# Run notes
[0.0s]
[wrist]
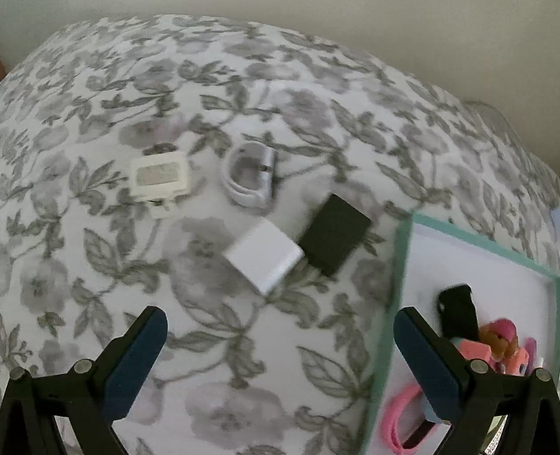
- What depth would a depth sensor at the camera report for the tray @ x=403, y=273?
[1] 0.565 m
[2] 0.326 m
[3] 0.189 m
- 3
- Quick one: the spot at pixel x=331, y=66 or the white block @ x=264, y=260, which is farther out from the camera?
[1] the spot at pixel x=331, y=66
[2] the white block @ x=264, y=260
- 1
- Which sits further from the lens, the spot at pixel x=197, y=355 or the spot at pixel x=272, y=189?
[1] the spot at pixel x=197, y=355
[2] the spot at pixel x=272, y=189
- 2
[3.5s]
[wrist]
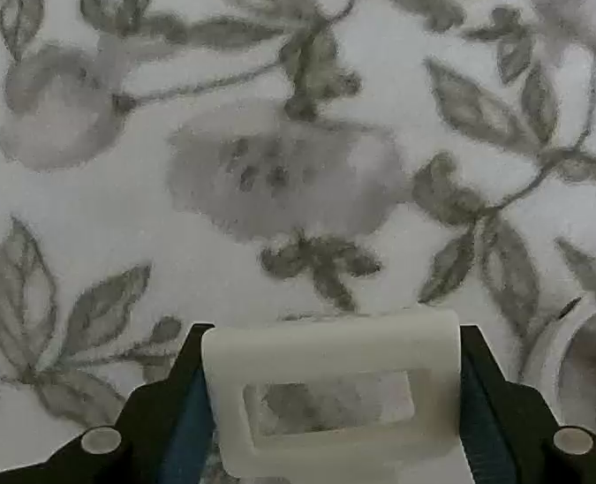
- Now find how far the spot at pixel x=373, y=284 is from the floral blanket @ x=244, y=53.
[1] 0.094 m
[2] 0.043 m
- 1
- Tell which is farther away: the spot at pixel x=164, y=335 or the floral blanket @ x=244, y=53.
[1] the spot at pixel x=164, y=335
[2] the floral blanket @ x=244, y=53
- 2
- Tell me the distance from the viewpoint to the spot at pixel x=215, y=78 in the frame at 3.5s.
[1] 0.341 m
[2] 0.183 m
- 2
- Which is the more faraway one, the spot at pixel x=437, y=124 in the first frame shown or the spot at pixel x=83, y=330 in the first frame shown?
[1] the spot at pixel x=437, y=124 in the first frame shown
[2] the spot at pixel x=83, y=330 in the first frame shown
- 1
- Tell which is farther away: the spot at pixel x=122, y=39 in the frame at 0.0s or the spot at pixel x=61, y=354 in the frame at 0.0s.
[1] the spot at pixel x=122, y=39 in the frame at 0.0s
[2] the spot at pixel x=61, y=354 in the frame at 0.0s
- 1
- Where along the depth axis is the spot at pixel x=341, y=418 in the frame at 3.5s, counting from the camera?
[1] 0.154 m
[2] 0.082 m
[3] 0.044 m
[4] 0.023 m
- 1
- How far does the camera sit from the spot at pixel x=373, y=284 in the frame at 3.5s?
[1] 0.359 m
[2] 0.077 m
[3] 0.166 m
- 3
